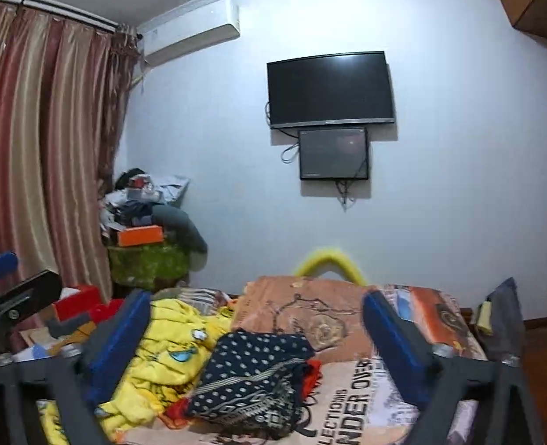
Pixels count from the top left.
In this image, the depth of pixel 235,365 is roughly 0.47 m.
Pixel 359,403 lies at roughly 0.40 m from the camera.
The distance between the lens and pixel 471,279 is 1.26 m.
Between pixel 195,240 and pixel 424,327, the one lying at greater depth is pixel 195,240.
